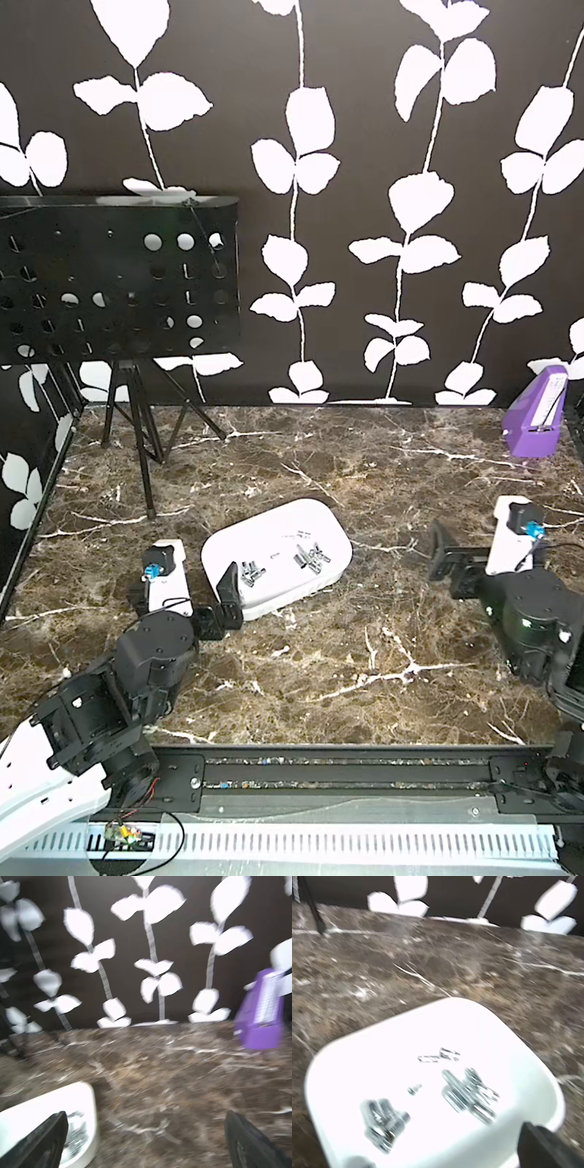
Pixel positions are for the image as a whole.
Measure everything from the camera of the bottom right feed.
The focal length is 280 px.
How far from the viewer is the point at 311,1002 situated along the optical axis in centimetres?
37.9

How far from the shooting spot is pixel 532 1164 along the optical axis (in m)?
0.104

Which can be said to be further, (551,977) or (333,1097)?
(551,977)

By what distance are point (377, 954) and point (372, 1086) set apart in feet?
0.804

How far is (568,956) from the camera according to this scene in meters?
0.697

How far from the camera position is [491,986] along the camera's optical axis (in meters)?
0.536

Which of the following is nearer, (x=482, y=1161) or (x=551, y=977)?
(x=482, y=1161)

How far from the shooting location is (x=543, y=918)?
736 mm

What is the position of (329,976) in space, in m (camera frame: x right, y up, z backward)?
(-0.171, 0.067, -0.424)

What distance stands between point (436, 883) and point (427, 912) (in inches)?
2.69

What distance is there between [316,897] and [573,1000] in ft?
1.781

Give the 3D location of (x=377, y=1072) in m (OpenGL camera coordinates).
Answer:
(-0.074, -0.054, -0.343)

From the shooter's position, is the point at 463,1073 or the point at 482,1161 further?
the point at 463,1073

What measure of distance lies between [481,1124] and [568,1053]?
204 millimetres

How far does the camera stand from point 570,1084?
1.455 ft

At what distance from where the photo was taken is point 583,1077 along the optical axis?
1.515 ft

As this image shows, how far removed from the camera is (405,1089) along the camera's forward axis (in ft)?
1.130
